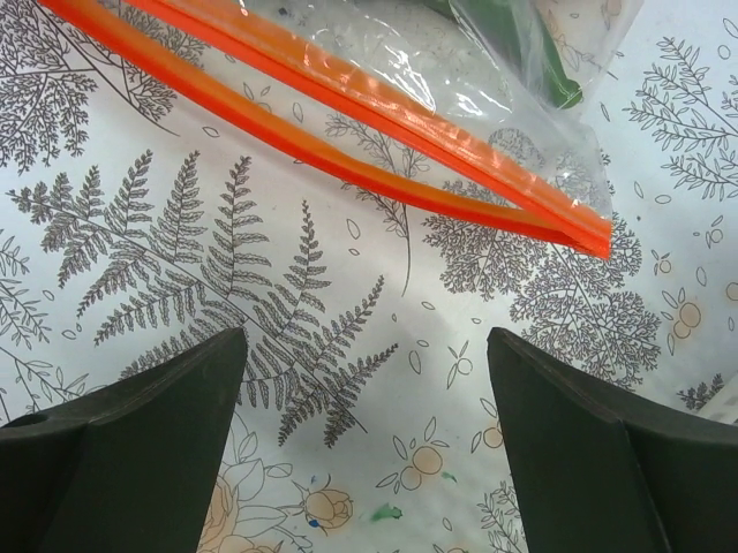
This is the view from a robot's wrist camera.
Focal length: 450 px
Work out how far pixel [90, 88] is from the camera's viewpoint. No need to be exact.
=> Pixel [90, 88] sits about 17 cm away.
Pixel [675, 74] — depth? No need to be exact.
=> 20 cm, roughly.
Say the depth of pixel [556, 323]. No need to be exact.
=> I'd estimate 19 cm.
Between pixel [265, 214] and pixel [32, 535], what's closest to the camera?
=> That's pixel [32, 535].
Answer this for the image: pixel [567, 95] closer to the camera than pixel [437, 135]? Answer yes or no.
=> No.
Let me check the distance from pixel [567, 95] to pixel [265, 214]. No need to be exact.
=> Around 14 cm, point to point.
